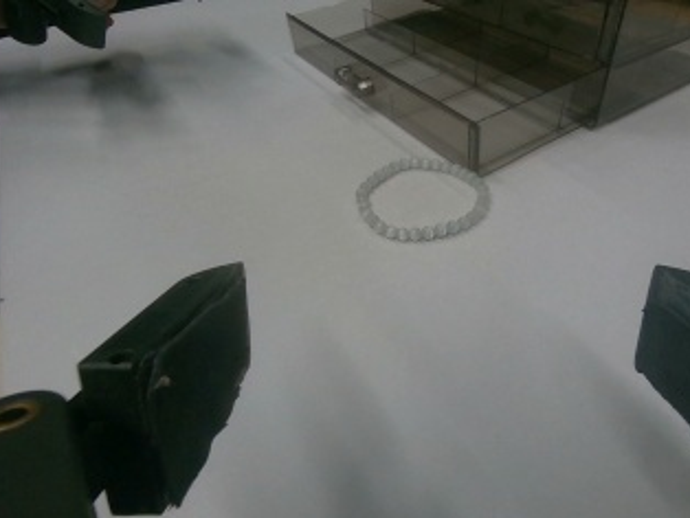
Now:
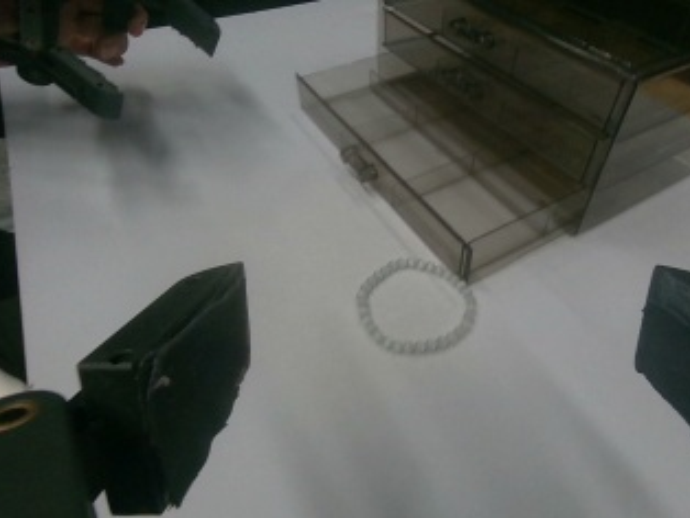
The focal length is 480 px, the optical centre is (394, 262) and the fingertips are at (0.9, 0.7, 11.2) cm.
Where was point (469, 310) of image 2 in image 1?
[482, 197]
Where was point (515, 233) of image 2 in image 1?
[527, 127]
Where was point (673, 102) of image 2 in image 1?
out of view
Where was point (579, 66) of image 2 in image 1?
out of view
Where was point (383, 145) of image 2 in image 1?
[378, 62]
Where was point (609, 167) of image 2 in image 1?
[624, 43]
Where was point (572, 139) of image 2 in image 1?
[580, 13]
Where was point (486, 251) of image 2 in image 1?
[497, 145]
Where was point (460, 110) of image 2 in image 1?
[461, 38]
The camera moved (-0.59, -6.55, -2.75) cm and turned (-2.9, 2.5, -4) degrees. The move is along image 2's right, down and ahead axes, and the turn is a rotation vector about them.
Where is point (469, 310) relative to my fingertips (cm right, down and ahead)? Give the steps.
Same point in image 1: (482, 197)
Lens distortion: small
With the camera's turn undone = (482, 197) rotated by (2.9, -2.5, 4) degrees = (466, 178)
Parallax in y = 178 - 310 = -132 px
Pixels from centre = 178 - 262 = -84 px
Depth = (focal length * move down - pixels from centre * move ahead) / parallax = (480 * (-6.55) - (-84) * (-2.75)) / (-132) = (-3144 - 231) / (-132) = -3375 / (-132) = 25.6 cm
Right of the camera = (x - centre x) * depth / focal length = (469 - 394) * 25.6 / 480 = 4.0 cm
Down from the camera = (y - centre y) * depth / focal length = (310 - 262) * 25.6 / 480 = 2.6 cm
From the fingertips = (right, down, depth) - fingertips = (4.0, 2.6, 25.6) - (0.9, 0.7, 11.2) = (3.1, 1.9, 14.4) cm
Is that point where the fingertips would close? no
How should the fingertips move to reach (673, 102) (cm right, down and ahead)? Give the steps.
Same point in image 1: out of view, so can't triangulate
Estimated depth: about 25.9 cm
Right of the camera: about 15.2 cm
Down from the camera: about -8.8 cm
From the fingertips = (right, down, depth) - fingertips = (15.2, -8.8, 25.9) - (0.9, 0.7, 11.2) = (14.3, -9.5, 14.7) cm
Is that point where the fingertips would close? no
